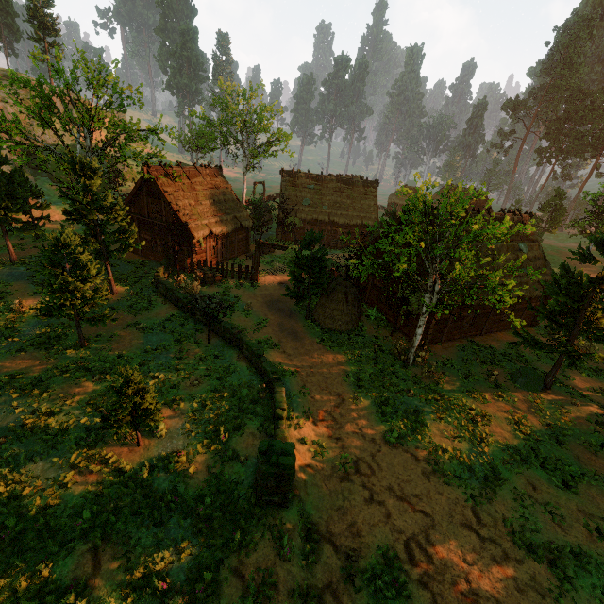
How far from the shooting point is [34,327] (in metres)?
17.1

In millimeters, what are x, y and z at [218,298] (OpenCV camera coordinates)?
(-6033, -239, 21812)

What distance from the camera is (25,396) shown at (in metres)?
12.8

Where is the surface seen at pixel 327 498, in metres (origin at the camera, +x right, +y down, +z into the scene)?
(0.91, 7.13, 10.94)

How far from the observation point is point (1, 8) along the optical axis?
209 feet

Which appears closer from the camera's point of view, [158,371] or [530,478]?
[530,478]

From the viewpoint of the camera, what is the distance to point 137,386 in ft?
35.4

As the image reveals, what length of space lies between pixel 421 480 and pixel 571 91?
260 feet

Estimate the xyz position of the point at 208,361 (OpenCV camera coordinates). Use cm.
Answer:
(-506, 323, 1627)

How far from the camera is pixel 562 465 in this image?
12.4 m

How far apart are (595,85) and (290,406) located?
4084 inches

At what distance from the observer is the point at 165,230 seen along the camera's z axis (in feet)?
82.5

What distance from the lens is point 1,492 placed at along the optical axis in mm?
9586

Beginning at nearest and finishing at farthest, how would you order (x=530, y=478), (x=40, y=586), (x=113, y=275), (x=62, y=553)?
(x=40, y=586) → (x=62, y=553) → (x=530, y=478) → (x=113, y=275)

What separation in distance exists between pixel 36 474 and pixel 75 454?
1.13 meters

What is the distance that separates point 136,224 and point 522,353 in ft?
104

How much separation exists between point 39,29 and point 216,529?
74.5 meters

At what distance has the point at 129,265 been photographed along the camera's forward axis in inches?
1005

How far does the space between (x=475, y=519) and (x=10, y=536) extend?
1427 centimetres

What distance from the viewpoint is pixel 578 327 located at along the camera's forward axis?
14984 mm

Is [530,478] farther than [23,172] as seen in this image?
No

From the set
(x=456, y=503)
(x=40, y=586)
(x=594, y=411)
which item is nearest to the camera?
(x=40, y=586)

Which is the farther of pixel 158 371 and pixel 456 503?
pixel 158 371
